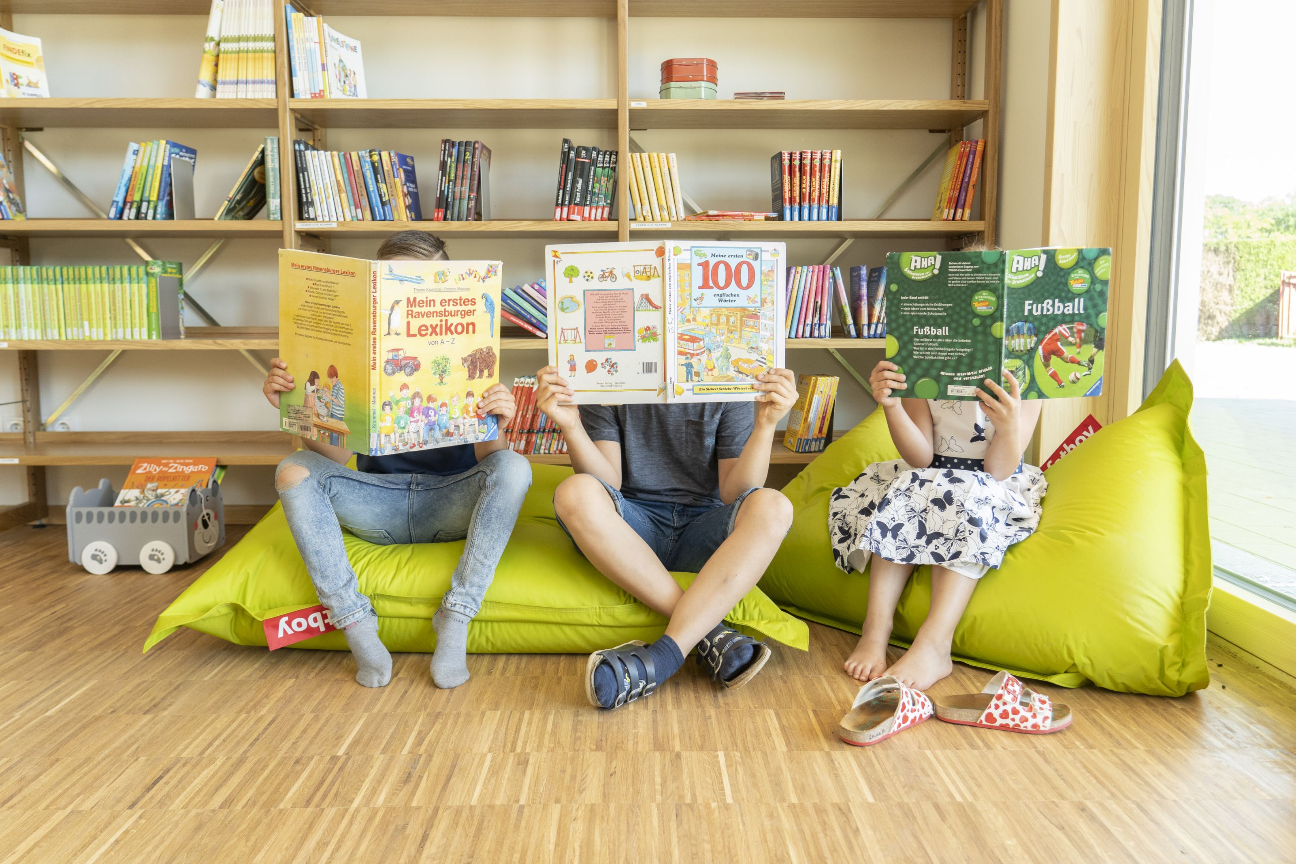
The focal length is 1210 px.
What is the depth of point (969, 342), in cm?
196.1
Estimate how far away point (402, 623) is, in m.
2.122
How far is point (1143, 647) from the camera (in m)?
1.929
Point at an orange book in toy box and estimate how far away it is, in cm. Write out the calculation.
Pixel: (163, 481)
Edges: (117, 493), (215, 466)
Span in the image = √((215 − 117)² + (493 − 466)²) = 102 px
True span ≈ 24.5 cm
Depth = focal length × true span / span in the image = 1210 × 24.5 / 102 = 290.6 cm
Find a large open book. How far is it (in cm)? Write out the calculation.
Pixel: (665, 318)
Edges: (548, 320), (782, 315)
Span in the image = √((782 − 548)² + (320 − 315)²) = 234 px
True span ≈ 39.1 cm
Depth = focal length × true span / span in the image = 1210 × 39.1 / 234 = 202.2 cm
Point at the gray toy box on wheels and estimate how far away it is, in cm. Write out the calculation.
Pixel: (143, 530)
Edges: (68, 532), (224, 526)
Span in the image = √((224 − 68)² + (532 − 526)²) = 156 px
True span ≈ 35.7 cm
Depth = focal length × true span / span in the image = 1210 × 35.7 / 156 = 276.9 cm
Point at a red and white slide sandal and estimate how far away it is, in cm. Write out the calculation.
Pixel: (1005, 709)
Edges: (936, 702), (1071, 714)
Span in the image = √((1071 − 936)² + (714 − 702)²) = 136 px
True span ≈ 20.6 cm
Depth = focal length × true span / span in the image = 1210 × 20.6 / 136 = 183.3 cm
